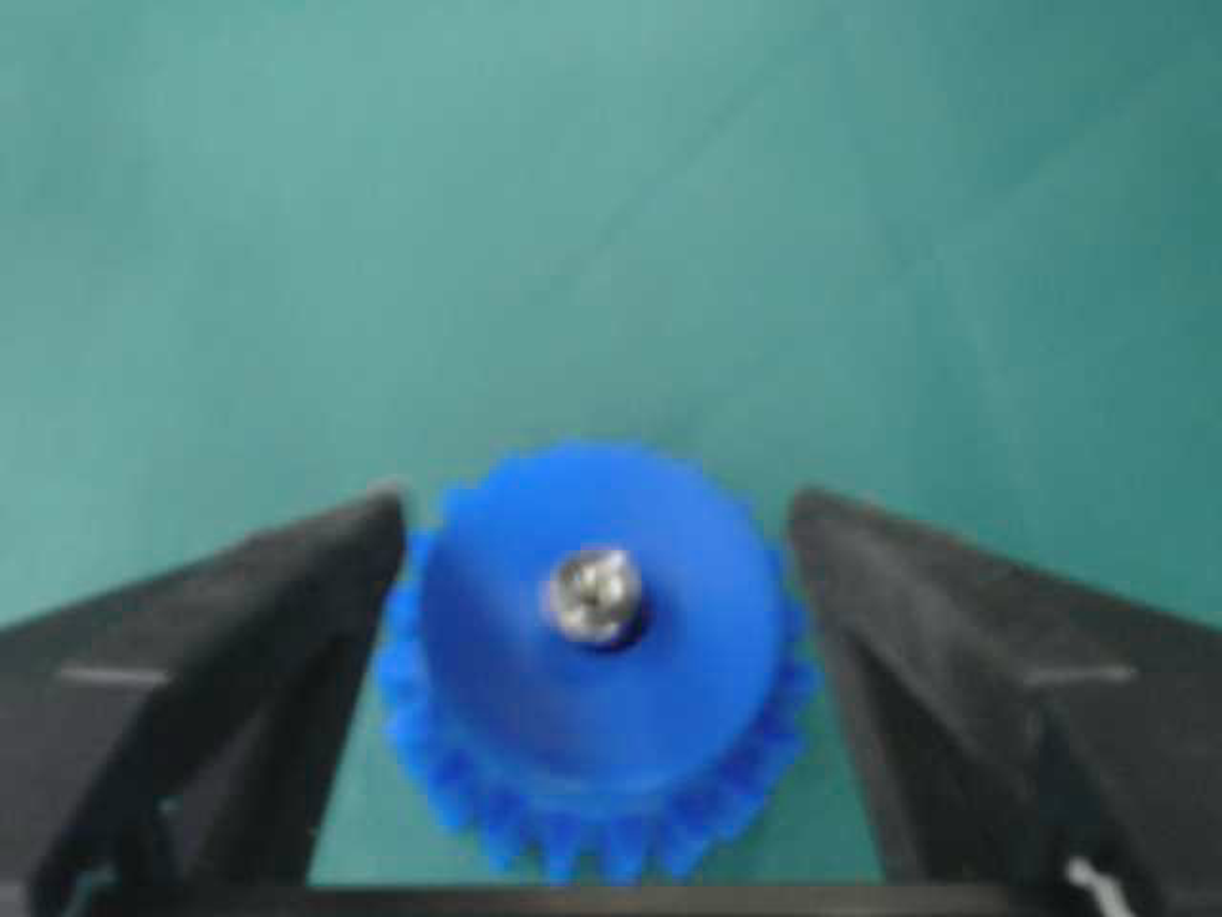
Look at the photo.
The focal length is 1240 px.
Input: What width must the gripper clear to close on the shaft in metres?
Output: 0.013
Input: nearer the camera? the green cloth or the small gear
Output: small gear
Input: Depth reading at the shaft in metres?
Output: 0.161
